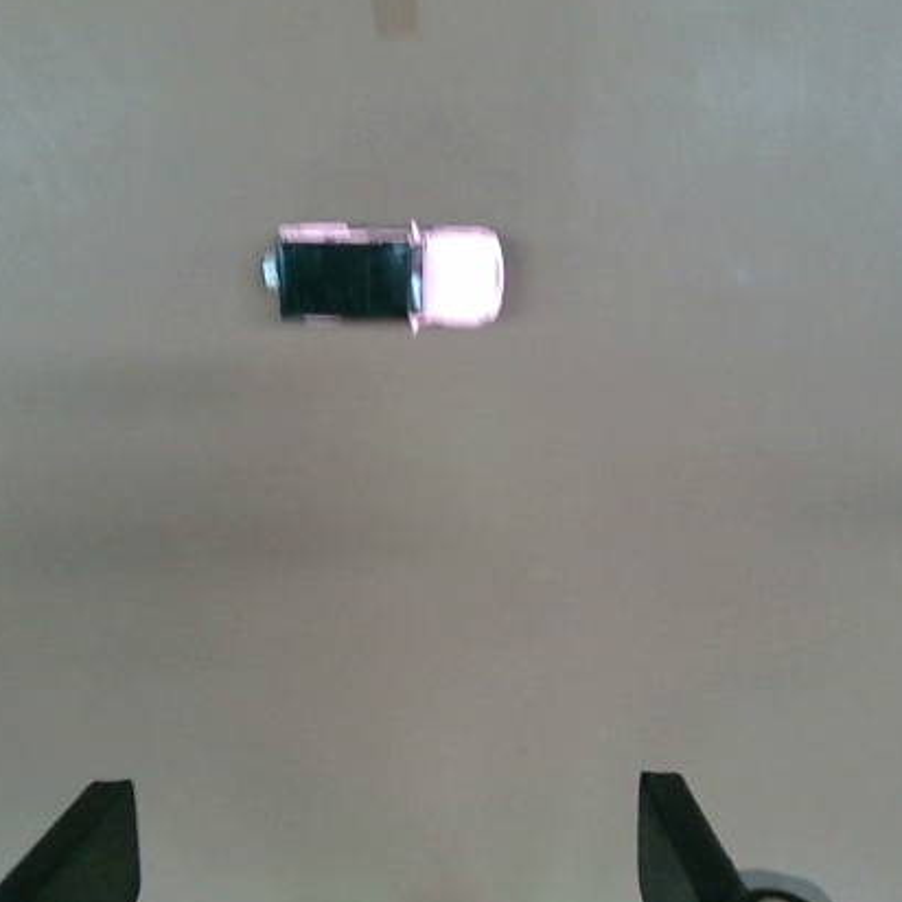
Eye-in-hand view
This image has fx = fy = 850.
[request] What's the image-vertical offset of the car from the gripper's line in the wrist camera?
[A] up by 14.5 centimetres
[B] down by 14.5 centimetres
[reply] A
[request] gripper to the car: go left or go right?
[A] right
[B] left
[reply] B
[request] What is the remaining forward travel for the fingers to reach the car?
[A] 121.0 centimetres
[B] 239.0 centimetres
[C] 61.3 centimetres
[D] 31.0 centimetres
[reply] D
